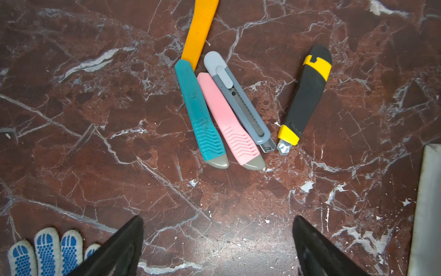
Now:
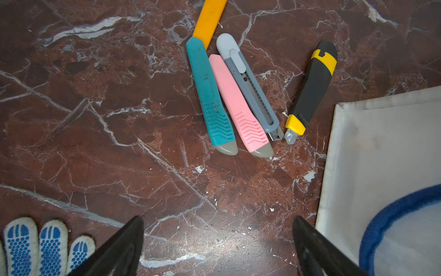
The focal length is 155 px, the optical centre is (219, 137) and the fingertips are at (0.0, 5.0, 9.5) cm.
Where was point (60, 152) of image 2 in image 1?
[74, 171]
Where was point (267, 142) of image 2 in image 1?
[257, 154]
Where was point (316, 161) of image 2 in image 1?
[314, 171]
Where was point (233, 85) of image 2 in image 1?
[221, 101]
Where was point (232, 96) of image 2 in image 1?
[221, 111]
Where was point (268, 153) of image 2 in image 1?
[259, 166]
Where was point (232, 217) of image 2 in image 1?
[226, 228]
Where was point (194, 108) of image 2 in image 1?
[186, 125]
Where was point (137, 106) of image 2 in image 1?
[135, 127]
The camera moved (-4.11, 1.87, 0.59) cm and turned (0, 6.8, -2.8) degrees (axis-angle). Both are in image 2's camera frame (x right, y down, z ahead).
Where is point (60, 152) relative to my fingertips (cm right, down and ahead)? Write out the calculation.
Same point in image 1: (74, 171)
Lens distortion: small
Corrected for the turn = (74, 171) rotated by (0, -6.8, 2.8) degrees = (33, 167)
Disparity in x = 33 − 60 = -27 px
Pixels from centre = 33 − 219 = -186 px
Depth = (focal length × move right − pixels from centre × move ahead) / disparity = (155 × (-4.11) − (-186) × 0.59) / (-27) = (-637.05 − (-109.74)) / (-27) = -527.31 / (-27) = 19.5 cm
Right of the camera ≈ -20.2 cm
Down from the camera ≈ 1.8 cm
Offset = (right, down, depth) − fingertips = (-20.2, 1.8, 19.5) − (0.0, 5.0, 9.5) = (-20.2, -3.2, 10.0) cm
Would closing now pinch that exact spot? no
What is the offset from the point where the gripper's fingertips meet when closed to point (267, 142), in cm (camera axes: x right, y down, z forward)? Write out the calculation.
Same point in image 1: (257, 154)
Lens distortion: small
Corrected for the turn = (257, 154) rotated by (0, -6.8, 2.8) degrees = (237, 155)
Disparity in x = 237 − 267 = -30 px
Pixels from centre = 237 − 219 = 18 px
Depth = (focal length × move right − pixels from centre × move ahead) / disparity = (155 × (-4.11) − 18 × 0.59) / (-30) = (-637.05 − 10.62) / (-30) = -647.67 / (-30) = 21.6 cm
Right of the camera = (x − centre x) × depth / focal length = (267 − 219) × 21.6 / 155 = 6.7 cm
Down from the camera = (y − centre y) × depth / focal length = (142 − 137) × 21.6 / 155 = 0.7 cm
Offset = (right, down, depth) − fingertips = (6.7, 0.7, 21.6) − (0.0, 5.0, 9.5) = (6.7, -4.3, 12.1) cm
Would closing now pinch that exact spot? no
